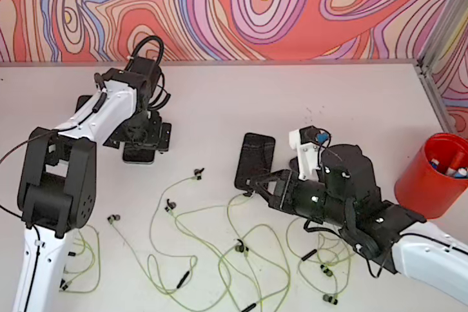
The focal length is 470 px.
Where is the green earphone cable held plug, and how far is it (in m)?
(333, 300), 0.848 m
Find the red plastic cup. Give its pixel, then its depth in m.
(439, 175), 0.846 m
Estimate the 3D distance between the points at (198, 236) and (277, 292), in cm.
17.8
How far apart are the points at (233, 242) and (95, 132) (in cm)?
40.5
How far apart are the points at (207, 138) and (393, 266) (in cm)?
53.0
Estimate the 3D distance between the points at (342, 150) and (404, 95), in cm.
59.1
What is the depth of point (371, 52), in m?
1.258
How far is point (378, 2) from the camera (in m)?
1.130
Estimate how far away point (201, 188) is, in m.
0.999
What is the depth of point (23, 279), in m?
0.649
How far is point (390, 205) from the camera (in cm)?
66.7
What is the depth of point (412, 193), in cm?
99.2
